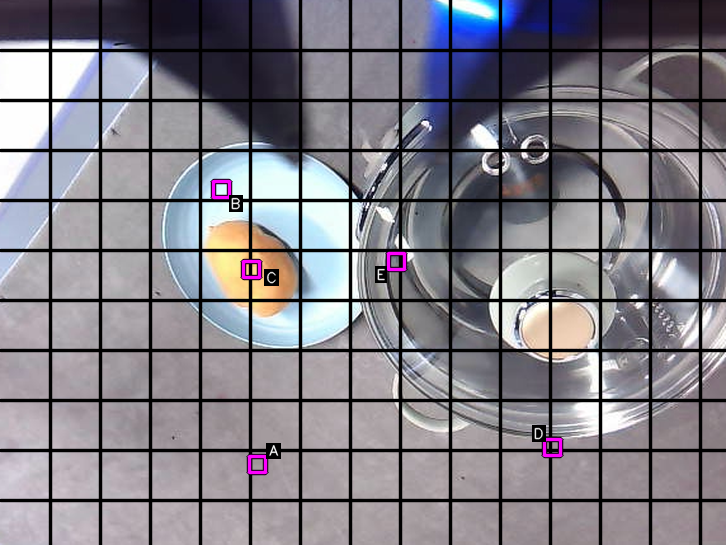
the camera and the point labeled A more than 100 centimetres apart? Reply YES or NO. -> NO
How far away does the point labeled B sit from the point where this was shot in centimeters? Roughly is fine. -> 52
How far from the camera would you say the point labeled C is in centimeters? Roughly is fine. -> 50
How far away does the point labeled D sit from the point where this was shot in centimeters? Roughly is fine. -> 58
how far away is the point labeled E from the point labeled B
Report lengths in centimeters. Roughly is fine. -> 20
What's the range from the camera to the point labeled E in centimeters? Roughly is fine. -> 42
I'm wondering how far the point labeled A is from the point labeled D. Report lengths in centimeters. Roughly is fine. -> 32
